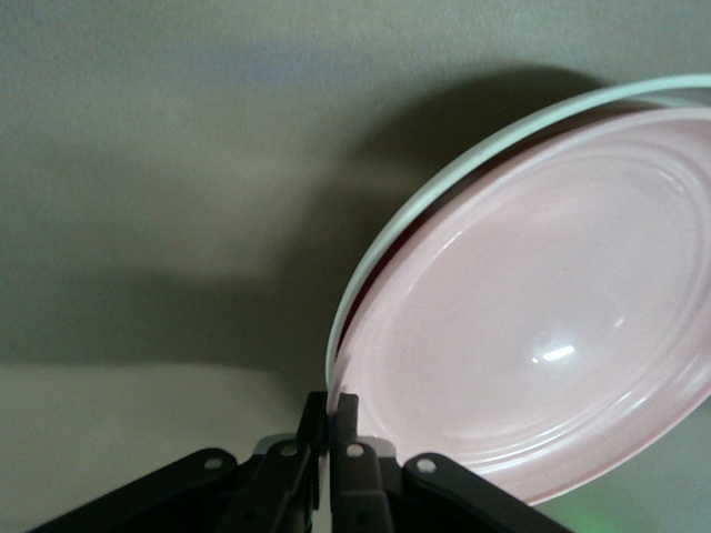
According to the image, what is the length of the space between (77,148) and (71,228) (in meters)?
0.027

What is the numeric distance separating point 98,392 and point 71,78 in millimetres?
121

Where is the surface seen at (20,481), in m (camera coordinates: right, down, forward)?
(-0.152, 0.095, 0.193)

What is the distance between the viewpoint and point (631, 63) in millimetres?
146

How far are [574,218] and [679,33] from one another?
0.223 feet

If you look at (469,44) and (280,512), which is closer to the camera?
(280,512)

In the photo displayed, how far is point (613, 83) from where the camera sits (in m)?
0.148

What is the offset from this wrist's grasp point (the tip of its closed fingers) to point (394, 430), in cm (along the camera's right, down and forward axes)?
(2.6, 0.5, 1.8)

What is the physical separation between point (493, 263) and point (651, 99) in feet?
0.260

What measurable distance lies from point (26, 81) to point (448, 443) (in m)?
0.205

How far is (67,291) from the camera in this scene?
0.494 feet

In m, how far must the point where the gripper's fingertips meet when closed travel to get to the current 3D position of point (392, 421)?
0.029

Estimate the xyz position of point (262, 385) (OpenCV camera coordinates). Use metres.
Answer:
(-0.042, 0.050, 0.189)

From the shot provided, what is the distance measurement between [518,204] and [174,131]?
4.42 inches

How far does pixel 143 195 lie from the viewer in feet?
0.454

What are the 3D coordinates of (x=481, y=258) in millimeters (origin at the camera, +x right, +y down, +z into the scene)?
(45, -5, 156)

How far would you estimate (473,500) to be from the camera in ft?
0.322

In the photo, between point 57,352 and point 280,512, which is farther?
point 57,352

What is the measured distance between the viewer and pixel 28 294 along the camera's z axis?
14.9 cm

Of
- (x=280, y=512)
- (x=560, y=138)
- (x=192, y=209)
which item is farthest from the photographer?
(x=192, y=209)

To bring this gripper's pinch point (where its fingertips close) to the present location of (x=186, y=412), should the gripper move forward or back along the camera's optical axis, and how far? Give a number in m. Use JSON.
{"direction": "forward", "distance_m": 0.026}

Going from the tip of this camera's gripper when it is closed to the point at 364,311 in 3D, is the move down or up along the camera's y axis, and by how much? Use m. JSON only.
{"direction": "up", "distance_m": 0.049}

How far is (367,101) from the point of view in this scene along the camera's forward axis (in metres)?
0.136

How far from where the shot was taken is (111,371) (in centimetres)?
17.1

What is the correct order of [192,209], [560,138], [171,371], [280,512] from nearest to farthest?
[280,512] → [560,138] → [192,209] → [171,371]

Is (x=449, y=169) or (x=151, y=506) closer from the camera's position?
(x=151, y=506)

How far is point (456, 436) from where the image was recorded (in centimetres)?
20.0
